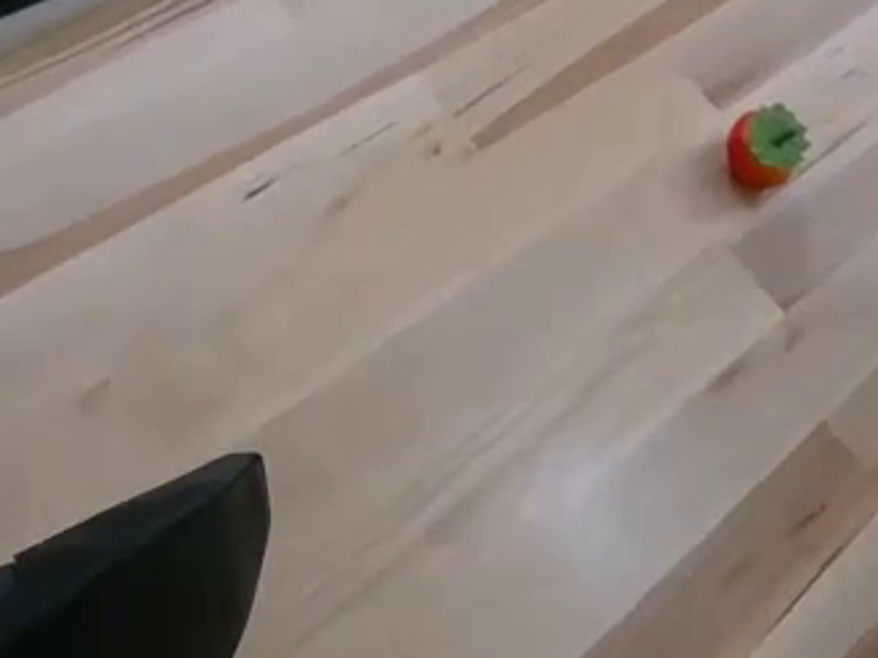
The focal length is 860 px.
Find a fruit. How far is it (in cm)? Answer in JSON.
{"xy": [765, 139], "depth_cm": 36.9}
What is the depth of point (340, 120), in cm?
34.6
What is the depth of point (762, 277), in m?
0.381
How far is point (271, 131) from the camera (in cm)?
33.7
